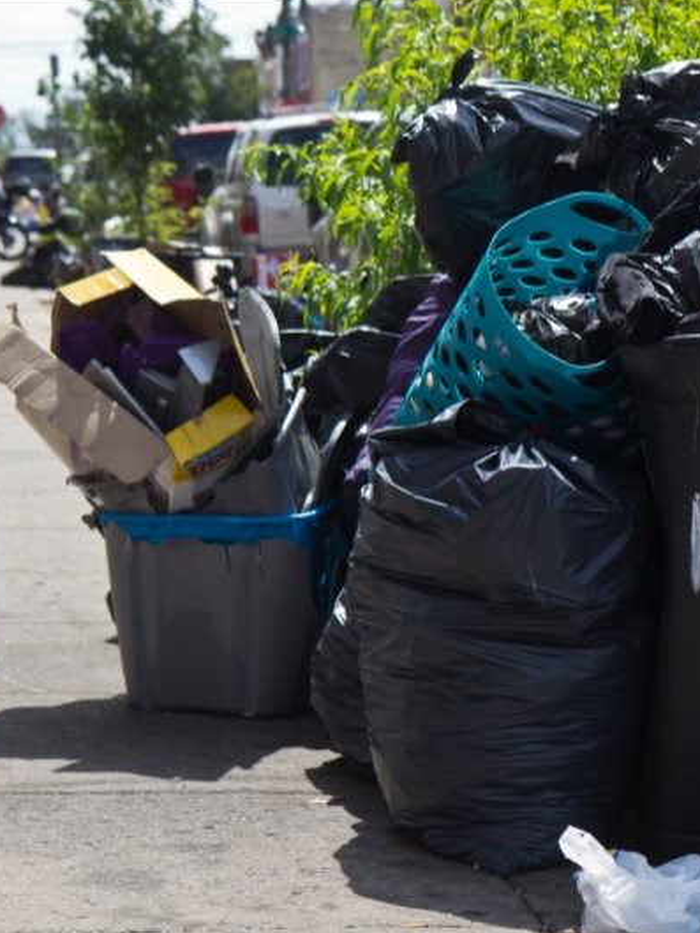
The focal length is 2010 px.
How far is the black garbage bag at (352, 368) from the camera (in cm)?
535.2
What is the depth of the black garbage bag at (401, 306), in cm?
539.8
